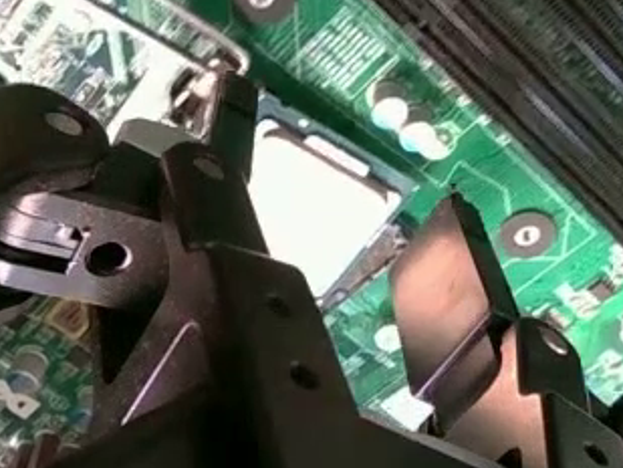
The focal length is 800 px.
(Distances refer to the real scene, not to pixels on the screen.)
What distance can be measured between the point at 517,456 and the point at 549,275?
3.39 inches

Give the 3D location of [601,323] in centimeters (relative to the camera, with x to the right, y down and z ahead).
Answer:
(6.7, 2.1, 18.4)

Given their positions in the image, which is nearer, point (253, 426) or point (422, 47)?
point (253, 426)

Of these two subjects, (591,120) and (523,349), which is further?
(591,120)

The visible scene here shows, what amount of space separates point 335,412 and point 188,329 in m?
0.024

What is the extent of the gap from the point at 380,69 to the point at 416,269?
39 millimetres

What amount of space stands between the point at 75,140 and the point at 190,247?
0.85 inches

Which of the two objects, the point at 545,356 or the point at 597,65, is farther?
the point at 597,65

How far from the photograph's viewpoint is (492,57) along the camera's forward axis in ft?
0.479

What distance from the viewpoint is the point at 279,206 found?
16.2 centimetres

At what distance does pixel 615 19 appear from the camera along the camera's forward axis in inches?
5.55

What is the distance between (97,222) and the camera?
103 millimetres

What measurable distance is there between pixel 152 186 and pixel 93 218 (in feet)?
0.041

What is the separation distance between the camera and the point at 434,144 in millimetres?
160

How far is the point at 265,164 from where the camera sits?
15.7cm

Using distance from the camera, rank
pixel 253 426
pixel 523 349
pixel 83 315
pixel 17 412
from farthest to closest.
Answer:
pixel 17 412
pixel 83 315
pixel 523 349
pixel 253 426

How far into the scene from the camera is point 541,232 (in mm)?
172

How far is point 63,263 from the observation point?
0.344 feet

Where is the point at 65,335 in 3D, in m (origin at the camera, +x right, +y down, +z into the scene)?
(-0.059, 0.024, 0.190)

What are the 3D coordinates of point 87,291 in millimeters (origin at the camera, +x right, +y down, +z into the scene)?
(-31, 8, 108)

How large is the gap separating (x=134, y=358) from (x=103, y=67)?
0.073 metres

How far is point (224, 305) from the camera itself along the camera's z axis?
0.087 metres

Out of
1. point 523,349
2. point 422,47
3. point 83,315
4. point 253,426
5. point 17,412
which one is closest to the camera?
point 253,426
